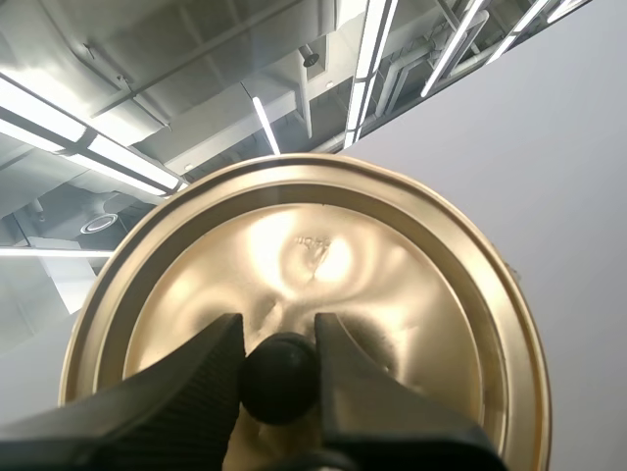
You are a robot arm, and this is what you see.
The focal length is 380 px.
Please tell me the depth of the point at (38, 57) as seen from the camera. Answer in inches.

64.2 in.

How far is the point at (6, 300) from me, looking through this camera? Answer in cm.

Maybe 245.6 cm.

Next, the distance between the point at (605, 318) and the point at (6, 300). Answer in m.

Looks like 3.131 m.

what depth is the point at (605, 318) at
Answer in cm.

49.3 cm from the camera.

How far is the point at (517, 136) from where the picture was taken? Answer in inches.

Roughly 20.9 in from the viewpoint.

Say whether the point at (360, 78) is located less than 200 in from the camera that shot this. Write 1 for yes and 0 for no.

1

